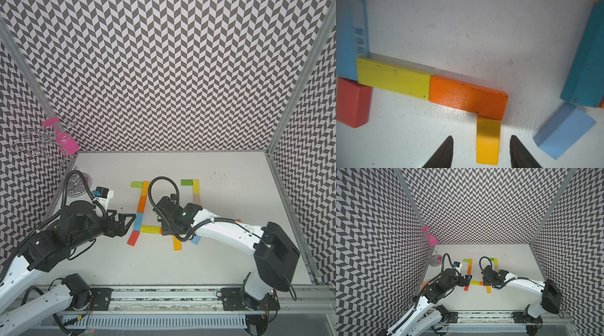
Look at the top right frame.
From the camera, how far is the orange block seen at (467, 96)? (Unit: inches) 4.1 in or so.
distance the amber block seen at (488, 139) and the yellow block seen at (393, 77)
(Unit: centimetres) Around 12.6 cm, point to point.
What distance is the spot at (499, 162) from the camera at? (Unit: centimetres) About 13.1 cm from the camera.
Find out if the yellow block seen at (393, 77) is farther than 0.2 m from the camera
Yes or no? no
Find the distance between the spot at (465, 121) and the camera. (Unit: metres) The spot at (465, 121) sits about 0.125 m away.
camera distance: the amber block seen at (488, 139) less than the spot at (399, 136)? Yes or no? yes
